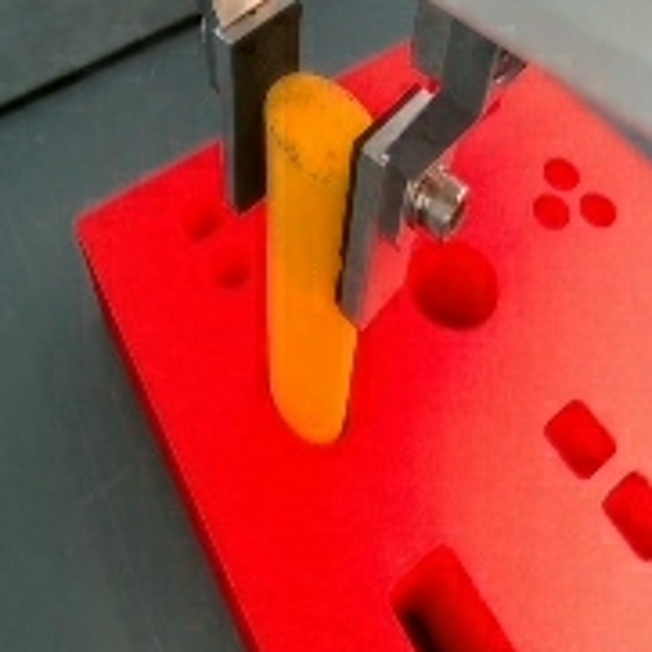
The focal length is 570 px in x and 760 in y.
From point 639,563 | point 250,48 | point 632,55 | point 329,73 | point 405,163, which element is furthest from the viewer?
point 329,73

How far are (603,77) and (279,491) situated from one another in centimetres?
13.8

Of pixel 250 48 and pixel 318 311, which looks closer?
pixel 250 48

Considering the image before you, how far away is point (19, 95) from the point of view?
0.339 m

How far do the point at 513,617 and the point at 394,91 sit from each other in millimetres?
190

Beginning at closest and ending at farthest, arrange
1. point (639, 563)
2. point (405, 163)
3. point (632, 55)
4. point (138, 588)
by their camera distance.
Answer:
point (632, 55) → point (405, 163) → point (639, 563) → point (138, 588)

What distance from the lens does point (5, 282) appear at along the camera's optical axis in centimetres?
27.8

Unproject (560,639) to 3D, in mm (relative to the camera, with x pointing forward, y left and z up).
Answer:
(167, -67, -68)

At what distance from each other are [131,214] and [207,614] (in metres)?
0.127

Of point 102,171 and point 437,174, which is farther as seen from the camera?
point 102,171

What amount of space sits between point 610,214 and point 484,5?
20.7cm

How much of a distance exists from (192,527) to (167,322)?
65 millimetres

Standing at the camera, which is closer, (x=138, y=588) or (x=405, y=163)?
(x=405, y=163)

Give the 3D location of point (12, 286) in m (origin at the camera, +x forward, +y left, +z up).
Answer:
(0.277, 0.161, 0.015)

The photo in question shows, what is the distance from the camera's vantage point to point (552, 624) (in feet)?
0.553

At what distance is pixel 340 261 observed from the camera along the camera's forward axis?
0.137 m

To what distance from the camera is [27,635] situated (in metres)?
0.200

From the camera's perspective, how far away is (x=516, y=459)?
19.3 cm

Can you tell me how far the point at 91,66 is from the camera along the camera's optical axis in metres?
0.364

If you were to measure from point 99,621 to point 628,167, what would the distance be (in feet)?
0.873

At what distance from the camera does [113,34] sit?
0.360 m

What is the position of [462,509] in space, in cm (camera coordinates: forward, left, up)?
(18.4, -4.3, -4.4)

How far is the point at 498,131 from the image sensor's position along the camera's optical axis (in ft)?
0.893
